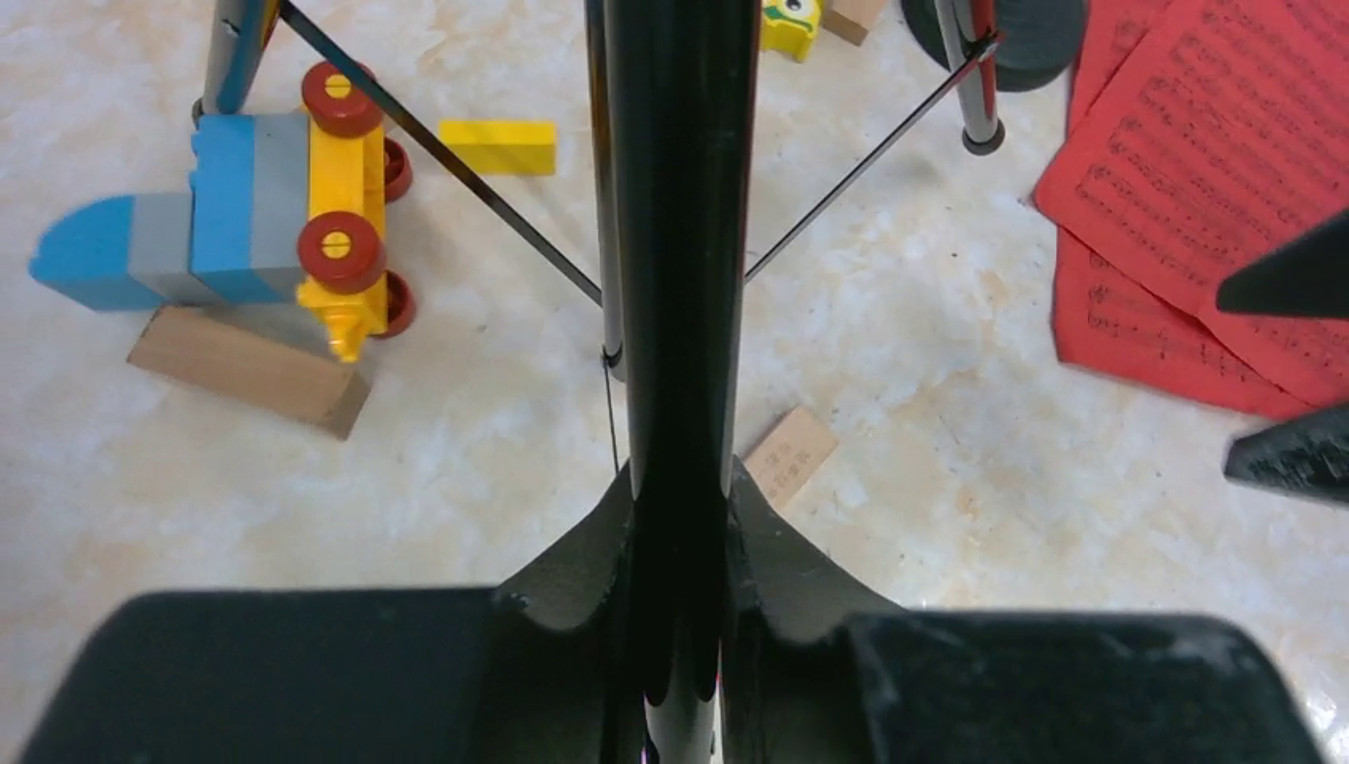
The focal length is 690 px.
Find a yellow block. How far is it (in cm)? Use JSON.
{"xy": [498, 147], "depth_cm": 29.8}
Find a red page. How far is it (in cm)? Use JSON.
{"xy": [1197, 174], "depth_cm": 39.1}
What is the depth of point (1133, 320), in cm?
35.3
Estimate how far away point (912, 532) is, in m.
0.30
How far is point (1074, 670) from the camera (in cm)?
3.1
